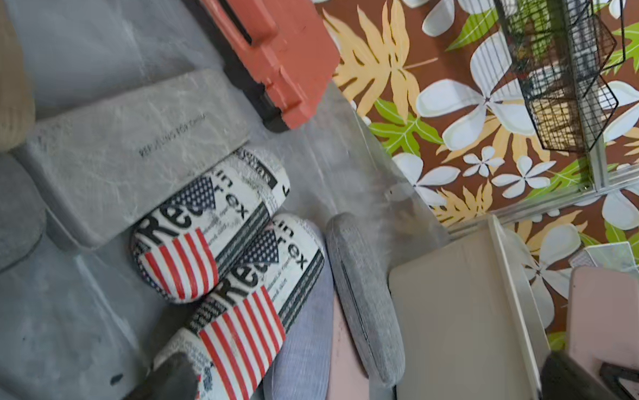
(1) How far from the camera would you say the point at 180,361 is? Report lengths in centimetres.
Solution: roughly 9.9 centimetres
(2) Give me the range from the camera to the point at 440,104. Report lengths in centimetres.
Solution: roughly 68.1 centimetres
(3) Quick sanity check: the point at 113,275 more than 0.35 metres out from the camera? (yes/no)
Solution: no
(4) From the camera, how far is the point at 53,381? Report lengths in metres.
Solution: roughly 0.204 metres
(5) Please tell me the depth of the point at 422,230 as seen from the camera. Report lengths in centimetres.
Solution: roughly 77.9 centimetres
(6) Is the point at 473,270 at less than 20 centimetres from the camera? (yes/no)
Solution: no
